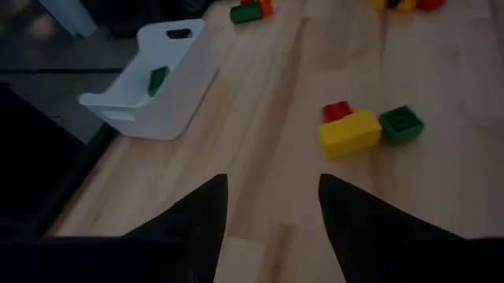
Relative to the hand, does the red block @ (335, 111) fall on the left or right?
right
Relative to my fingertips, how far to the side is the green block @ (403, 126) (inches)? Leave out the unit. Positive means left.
-5.9
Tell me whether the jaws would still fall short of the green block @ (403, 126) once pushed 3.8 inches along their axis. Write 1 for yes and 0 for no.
1
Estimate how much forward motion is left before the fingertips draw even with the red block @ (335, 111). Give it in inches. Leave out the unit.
8.0
